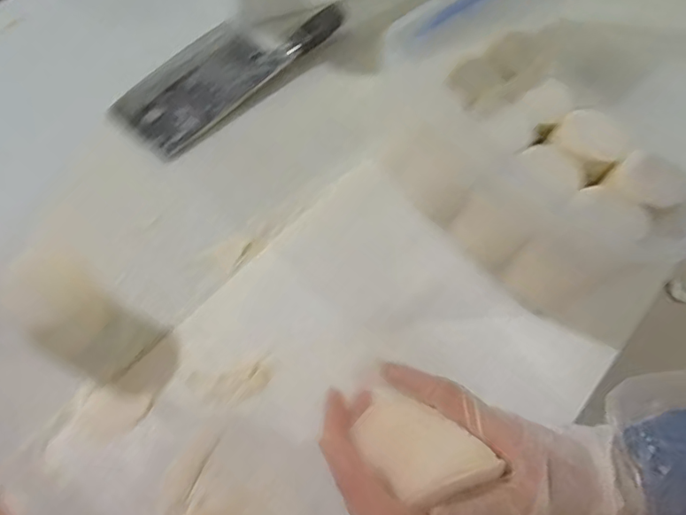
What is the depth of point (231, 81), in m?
0.596
